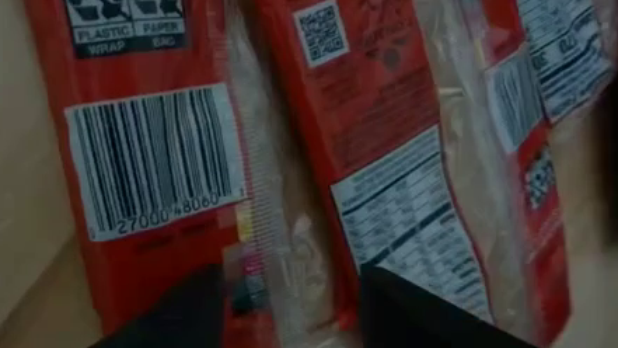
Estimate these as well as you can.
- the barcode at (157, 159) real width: 3.5 cm
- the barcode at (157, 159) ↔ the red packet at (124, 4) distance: 3.1 cm
